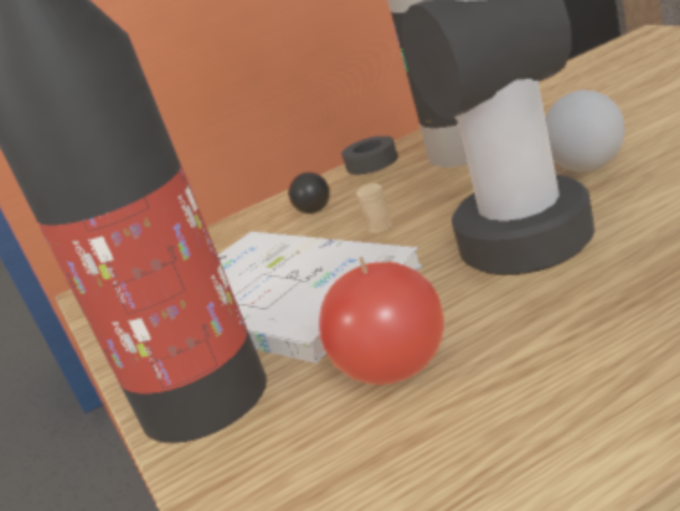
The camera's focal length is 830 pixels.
- I'd like the distance from the camera to the ball located at (585,130). Answer in cm.
- 65.6cm.
- What's the depth of the bottle located at (105,186) in this frame, in cm?
- 44.5cm.
- How far does the camera sit from the cylinder located at (375,207), in cm?
- 69.6cm.
